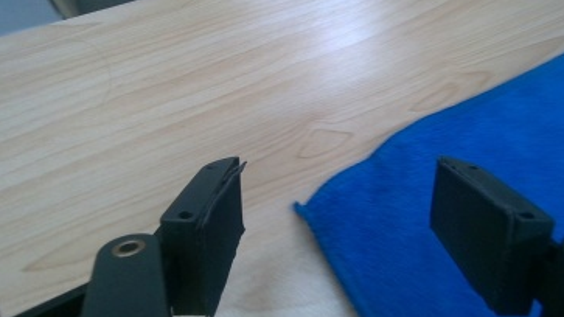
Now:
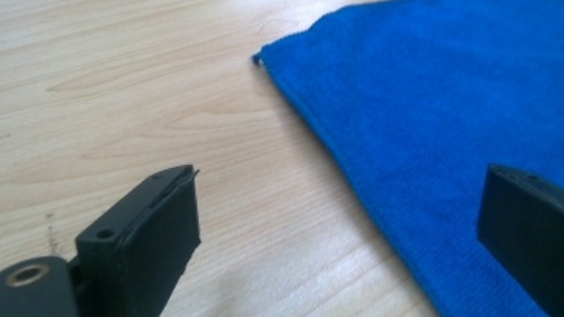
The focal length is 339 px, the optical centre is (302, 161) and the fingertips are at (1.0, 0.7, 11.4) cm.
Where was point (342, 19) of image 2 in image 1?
[417, 139]
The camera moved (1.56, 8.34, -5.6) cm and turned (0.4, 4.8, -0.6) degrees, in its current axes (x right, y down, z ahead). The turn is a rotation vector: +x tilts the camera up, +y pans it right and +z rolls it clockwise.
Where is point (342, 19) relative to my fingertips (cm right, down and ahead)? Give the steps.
Match in image 1: (417, 139)
Lens distortion: small
Without the rotation = (417, 139) rotated by (-0.4, -4.8, 0.6) degrees = (386, 143)
Shift in y = 143 - 19 = 124 px
Pixels from centre = 143 - 161 = -18 px
Depth = (focal length × move down - pixels from centre × move ahead) / shift = (339 × 8.34 - (-18) × (-5.6)) / 124 = (2827.26 - 100.8) / 124 = 2726.46 / 124 = 22.0 cm
Right of the camera = (x - centre x) × depth / focal length = (342 - 302) × 22.0 / 339 = 2.6 cm
Down from the camera = (y - centre y) × depth / focal length = (19 - 161) × 22.0 / 339 = -9.2 cm
Offset = (right, down, depth) - fingertips = (2.6, -9.2, 22.0) - (1.0, 0.7, 11.4) = (1.6, -9.9, 10.6) cm
Between the fingers? no
